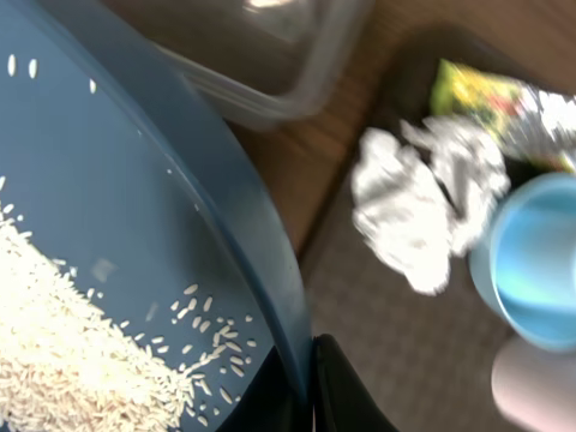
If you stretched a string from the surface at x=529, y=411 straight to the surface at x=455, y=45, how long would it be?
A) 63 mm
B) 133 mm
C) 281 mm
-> C
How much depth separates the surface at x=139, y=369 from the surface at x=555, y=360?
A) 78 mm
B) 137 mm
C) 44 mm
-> B
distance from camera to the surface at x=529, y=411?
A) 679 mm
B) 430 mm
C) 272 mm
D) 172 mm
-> C
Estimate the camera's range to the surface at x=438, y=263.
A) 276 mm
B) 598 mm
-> A
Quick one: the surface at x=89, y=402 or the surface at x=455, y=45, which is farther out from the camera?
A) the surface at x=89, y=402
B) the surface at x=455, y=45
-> B
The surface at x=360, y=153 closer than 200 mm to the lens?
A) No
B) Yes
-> A
